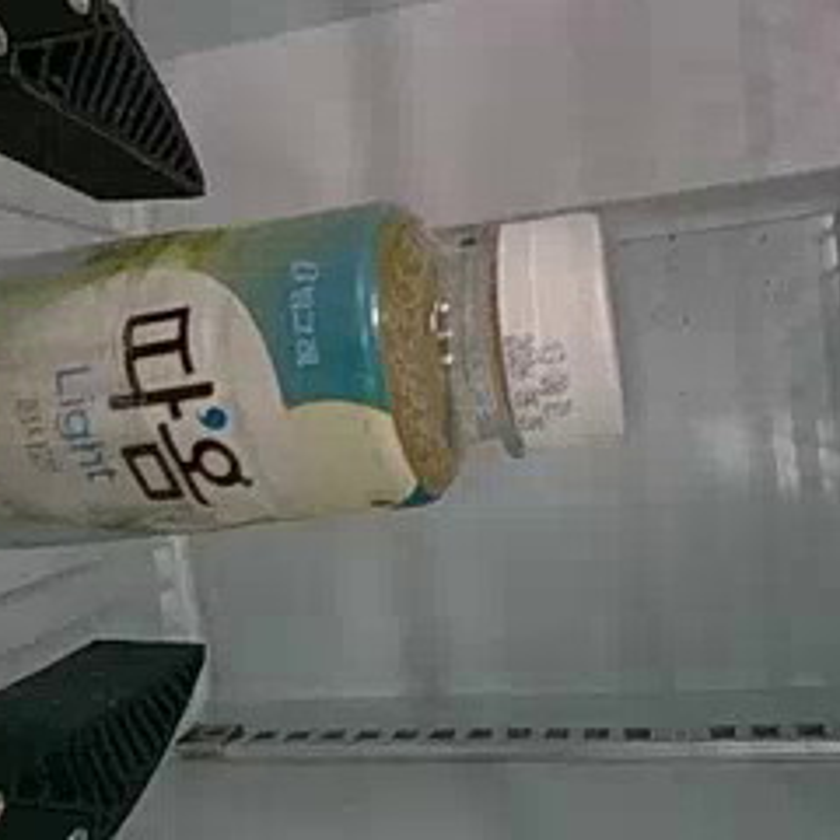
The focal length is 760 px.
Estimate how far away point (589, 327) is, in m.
0.116
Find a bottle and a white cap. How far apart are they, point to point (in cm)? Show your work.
Bottle: pixel (204, 379), depth ≈ 11.9 cm
White cap: pixel (558, 337), depth ≈ 11.6 cm
Gap in the image plane ≈ 5.6 cm
Depth gap = 11.9 - 11.6 = 0.3 cm
Straight-line distance = sqrt(gap in the image plane^2 + depth gap^2) = sqrt(5.6^2 + 0.3^2) = 5.6 cm
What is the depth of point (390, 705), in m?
0.302
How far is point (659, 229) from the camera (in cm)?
27.9
